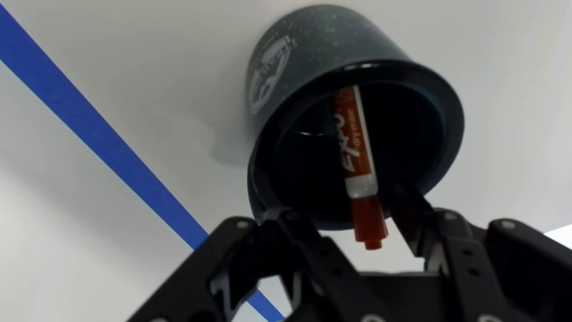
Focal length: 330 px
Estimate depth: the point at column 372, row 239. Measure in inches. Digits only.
6.6
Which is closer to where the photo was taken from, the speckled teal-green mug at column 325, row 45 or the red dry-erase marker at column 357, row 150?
speckled teal-green mug
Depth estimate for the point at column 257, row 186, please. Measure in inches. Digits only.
6.0
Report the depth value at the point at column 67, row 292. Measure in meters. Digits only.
0.335
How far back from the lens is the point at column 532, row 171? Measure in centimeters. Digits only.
32.7
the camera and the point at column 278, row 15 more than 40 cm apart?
nope
